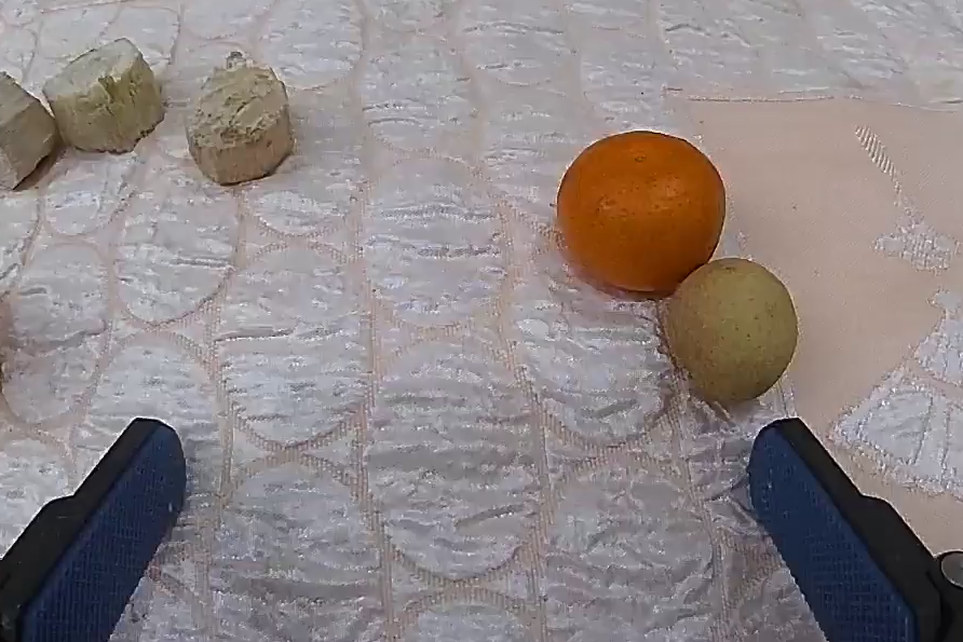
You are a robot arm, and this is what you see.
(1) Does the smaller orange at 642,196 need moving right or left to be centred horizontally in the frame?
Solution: Left
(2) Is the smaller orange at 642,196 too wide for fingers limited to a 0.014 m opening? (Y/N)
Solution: Y
